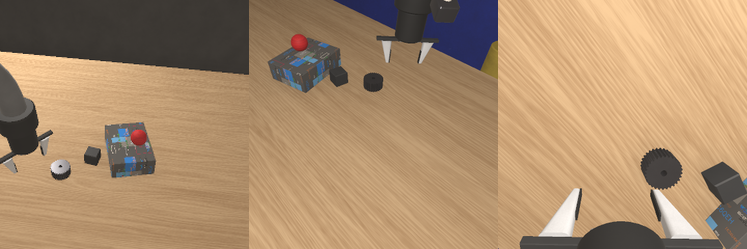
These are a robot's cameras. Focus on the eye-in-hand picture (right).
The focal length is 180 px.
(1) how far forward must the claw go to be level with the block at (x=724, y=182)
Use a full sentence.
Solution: Along the tool axis, the block at (x=724, y=182) sits beyond the tool tip by 47 mm.
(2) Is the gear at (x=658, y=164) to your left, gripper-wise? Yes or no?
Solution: No.
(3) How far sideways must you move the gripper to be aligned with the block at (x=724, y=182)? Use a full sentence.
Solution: Seen from the wrist camera, the block at (x=724, y=182) is offset from the fingertips by 133 mm right.
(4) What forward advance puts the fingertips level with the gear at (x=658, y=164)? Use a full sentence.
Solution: Measured along the approach axis, the fingertips are short of the gear at (x=658, y=164) by 52 mm.
